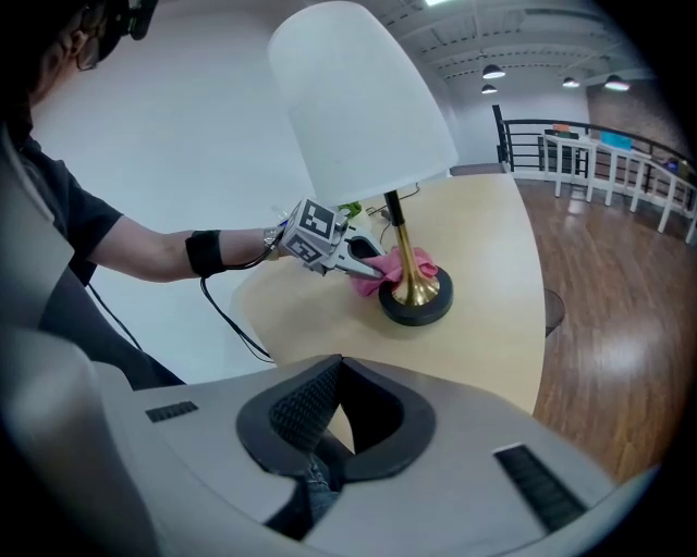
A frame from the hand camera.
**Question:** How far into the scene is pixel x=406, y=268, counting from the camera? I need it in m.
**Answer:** 0.241 m from the camera.

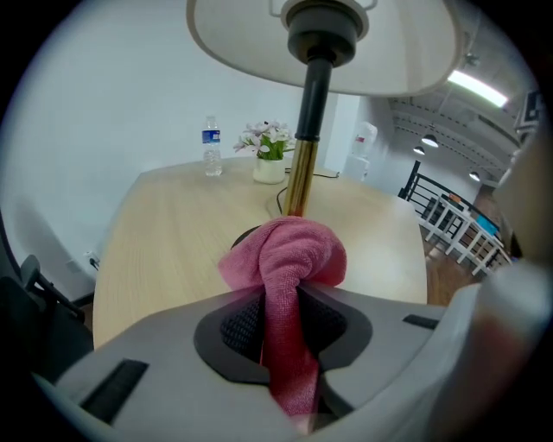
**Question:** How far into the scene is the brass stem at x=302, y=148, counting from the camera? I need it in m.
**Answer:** 0.083 m from the camera.

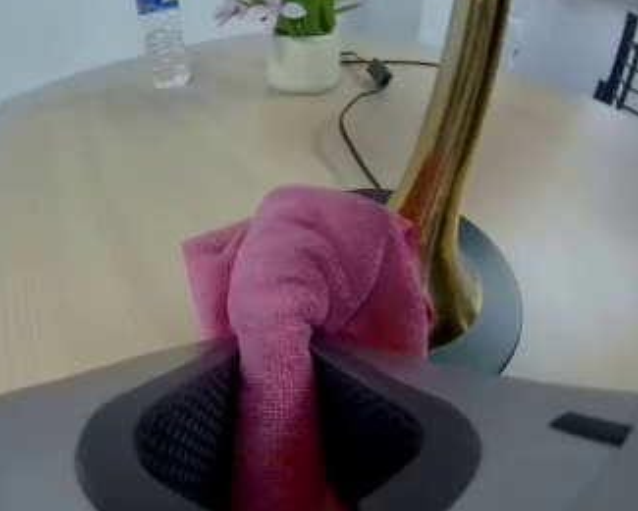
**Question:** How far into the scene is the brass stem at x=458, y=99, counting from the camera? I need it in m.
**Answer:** 0.080 m from the camera.

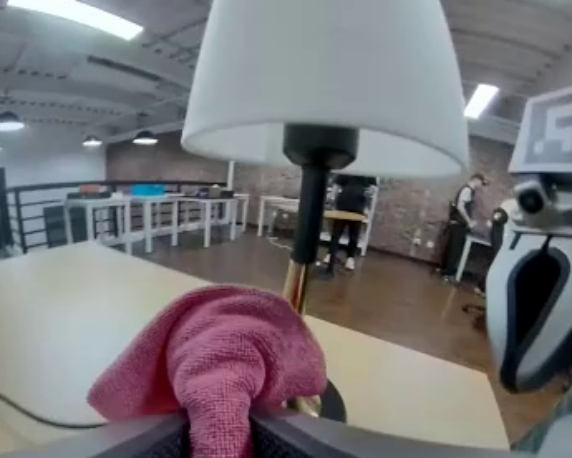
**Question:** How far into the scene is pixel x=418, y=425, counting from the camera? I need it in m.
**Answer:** 0.202 m from the camera.

